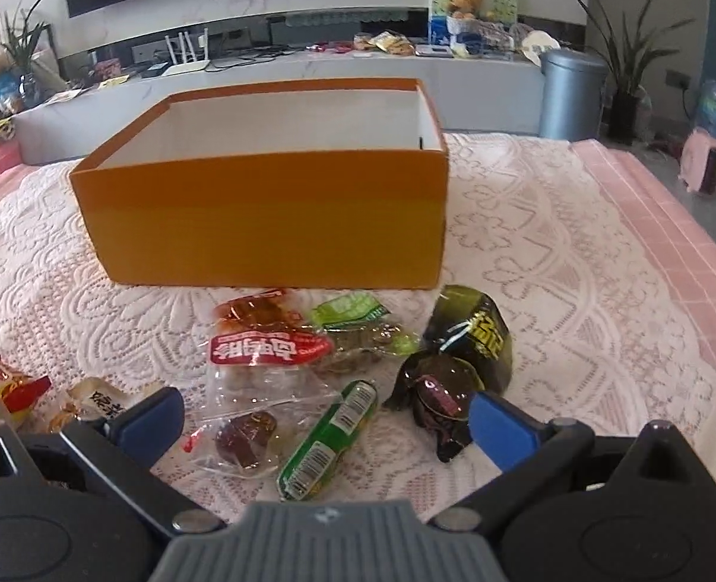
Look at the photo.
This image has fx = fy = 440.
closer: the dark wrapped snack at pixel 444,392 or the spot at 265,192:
The dark wrapped snack at pixel 444,392
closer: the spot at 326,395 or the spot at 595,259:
The spot at 326,395
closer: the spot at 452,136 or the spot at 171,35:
The spot at 452,136
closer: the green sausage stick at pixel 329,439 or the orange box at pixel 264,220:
The green sausage stick
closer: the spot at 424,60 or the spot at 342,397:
The spot at 342,397
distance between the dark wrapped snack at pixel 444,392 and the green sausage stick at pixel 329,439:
0.070 m
